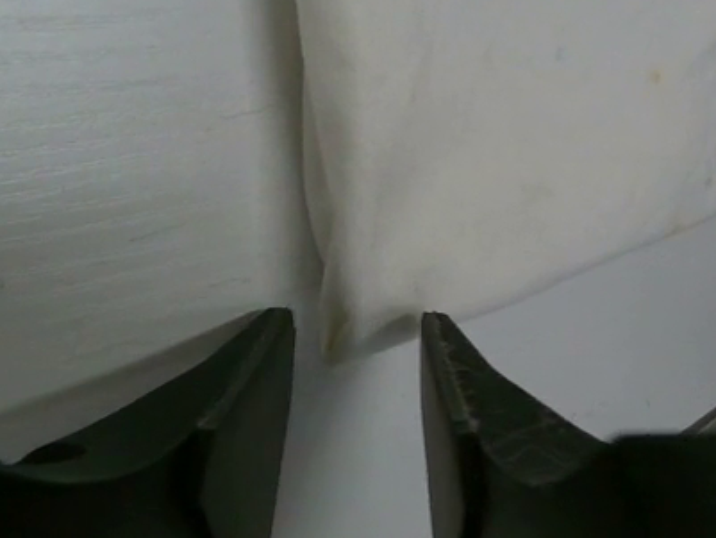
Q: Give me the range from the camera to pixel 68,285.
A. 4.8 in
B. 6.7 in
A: A.
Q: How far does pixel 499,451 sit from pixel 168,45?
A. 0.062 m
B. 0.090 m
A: B.
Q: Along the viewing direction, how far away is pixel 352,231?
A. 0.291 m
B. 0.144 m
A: B.
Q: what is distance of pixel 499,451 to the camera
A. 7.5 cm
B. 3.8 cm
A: A.
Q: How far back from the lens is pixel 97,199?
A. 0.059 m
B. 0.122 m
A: B.
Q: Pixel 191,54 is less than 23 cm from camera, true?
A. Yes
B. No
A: A.
